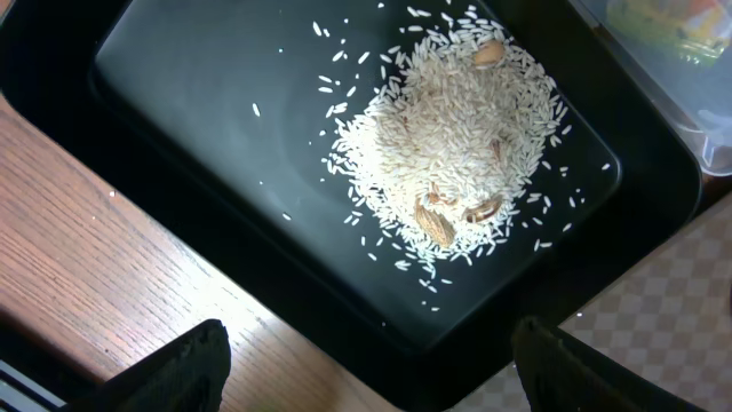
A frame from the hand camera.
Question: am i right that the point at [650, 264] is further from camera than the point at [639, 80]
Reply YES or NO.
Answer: YES

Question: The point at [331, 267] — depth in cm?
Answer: 21.9

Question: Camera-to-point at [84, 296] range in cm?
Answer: 22.9

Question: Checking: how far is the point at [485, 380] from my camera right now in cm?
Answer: 19.3

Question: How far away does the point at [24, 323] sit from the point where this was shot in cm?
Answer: 23.4

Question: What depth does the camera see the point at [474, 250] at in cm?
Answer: 21.4

